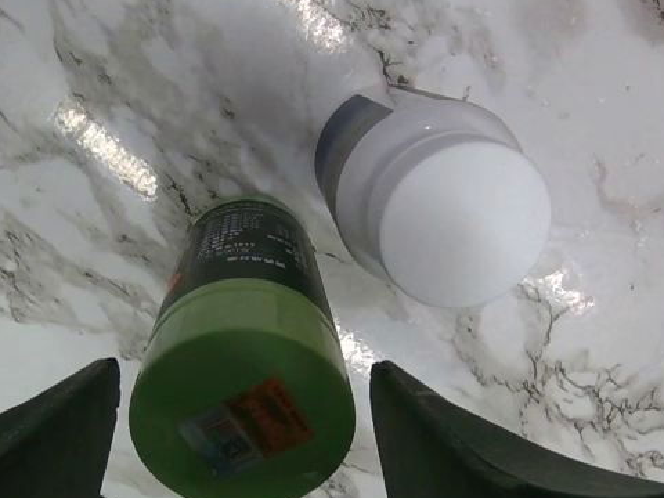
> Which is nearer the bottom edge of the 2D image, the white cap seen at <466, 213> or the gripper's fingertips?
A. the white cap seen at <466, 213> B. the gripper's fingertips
B
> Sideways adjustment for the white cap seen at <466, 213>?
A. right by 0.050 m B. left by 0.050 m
A
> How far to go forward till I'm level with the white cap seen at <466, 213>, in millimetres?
8 mm
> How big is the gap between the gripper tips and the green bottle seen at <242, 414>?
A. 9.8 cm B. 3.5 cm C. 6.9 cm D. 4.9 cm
B
